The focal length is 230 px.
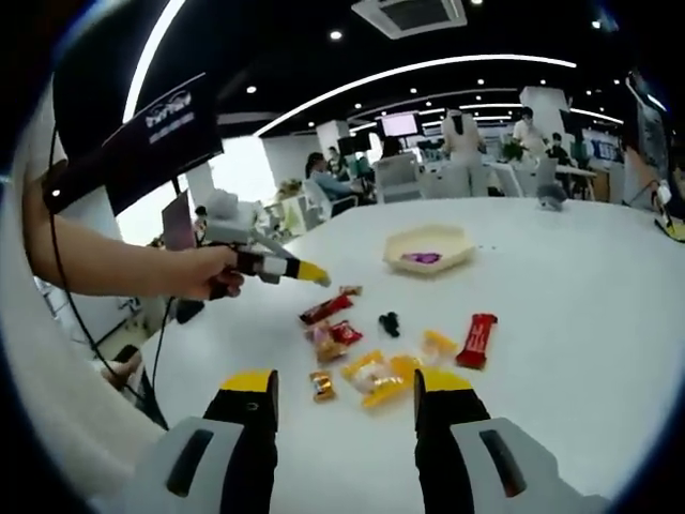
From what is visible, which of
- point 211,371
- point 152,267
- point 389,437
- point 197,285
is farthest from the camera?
point 211,371

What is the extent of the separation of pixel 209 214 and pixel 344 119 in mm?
6017

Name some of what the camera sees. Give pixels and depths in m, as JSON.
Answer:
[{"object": "container", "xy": [455, 242], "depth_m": 0.476}, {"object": "red bar", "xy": [326, 308], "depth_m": 0.371}, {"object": "gold candy", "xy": [320, 384], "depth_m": 0.231}, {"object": "red pack", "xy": [340, 334], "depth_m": 0.302}]

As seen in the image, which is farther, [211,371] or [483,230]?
[483,230]

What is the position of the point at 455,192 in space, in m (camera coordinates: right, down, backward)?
(1.134, -0.764, -2.077)

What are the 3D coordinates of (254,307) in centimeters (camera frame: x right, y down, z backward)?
(-19.9, 9.1, -45.5)

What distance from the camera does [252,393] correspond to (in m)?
0.08

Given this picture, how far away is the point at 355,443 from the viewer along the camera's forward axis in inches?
6.39

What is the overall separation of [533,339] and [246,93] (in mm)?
4340

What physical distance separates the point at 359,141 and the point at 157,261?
3.99m

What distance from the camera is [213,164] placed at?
154.34 inches

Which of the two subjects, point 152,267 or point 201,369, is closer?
point 152,267

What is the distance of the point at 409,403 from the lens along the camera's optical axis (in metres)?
0.19

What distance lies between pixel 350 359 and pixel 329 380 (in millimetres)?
45

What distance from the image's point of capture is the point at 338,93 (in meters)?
3.98

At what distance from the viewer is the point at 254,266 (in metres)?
0.28

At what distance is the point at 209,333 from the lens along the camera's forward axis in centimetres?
39.5

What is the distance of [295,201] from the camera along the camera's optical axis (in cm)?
373.7
